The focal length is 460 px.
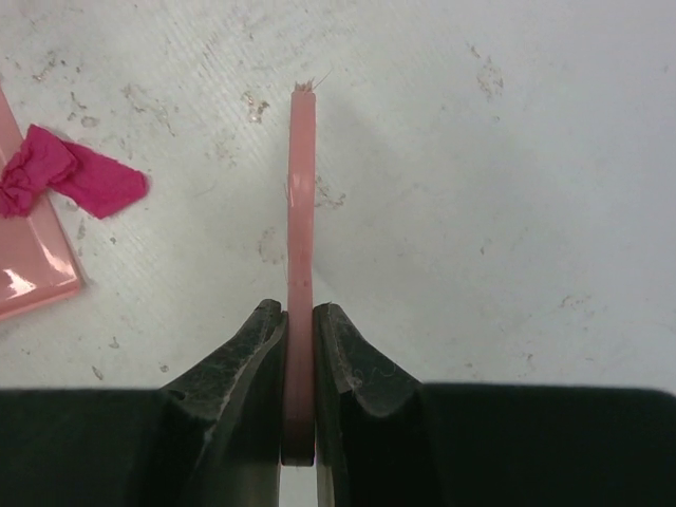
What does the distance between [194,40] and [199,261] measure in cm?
14.2

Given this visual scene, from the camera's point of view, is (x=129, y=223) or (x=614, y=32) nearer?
(x=129, y=223)

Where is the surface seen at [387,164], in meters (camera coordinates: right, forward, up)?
(0.033, 0.316, 0.061)

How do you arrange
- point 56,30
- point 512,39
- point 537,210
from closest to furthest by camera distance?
point 56,30, point 512,39, point 537,210

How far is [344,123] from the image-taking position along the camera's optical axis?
12.10 inches

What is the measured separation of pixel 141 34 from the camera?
0.909ft

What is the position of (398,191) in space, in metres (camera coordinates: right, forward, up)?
(0.041, 0.321, 0.043)

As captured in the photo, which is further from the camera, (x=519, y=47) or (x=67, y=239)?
(x=519, y=47)

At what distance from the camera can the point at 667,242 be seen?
0.363 m

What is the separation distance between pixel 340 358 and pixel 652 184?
35.6 cm

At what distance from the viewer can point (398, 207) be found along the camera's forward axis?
1.057 ft

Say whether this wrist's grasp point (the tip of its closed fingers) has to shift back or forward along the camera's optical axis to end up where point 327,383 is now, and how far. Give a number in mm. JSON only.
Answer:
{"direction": "back", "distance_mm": 65}

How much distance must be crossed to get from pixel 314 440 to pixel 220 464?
0.229ft

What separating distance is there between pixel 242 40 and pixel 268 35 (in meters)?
0.017

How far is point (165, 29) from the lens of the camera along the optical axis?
279 mm

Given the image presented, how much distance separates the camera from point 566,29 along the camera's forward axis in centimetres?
32.4

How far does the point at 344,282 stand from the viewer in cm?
32.4

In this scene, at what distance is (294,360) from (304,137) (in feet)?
0.284

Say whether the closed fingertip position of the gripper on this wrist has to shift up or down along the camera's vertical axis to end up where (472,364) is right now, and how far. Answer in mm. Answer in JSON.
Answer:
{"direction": "down", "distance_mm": 66}

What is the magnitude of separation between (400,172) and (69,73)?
223mm

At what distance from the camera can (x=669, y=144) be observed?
0.350 m

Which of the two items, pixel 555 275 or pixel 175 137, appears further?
pixel 555 275

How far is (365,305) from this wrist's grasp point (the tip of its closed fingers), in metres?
0.184

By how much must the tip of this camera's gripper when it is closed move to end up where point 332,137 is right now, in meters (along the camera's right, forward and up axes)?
(0.009, 0.158, 0.095)

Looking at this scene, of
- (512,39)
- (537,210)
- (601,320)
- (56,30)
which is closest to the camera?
(56,30)

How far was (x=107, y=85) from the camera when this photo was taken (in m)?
0.278

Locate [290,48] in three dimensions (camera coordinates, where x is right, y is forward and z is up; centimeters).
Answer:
(-3.1, 29.4, 13.3)
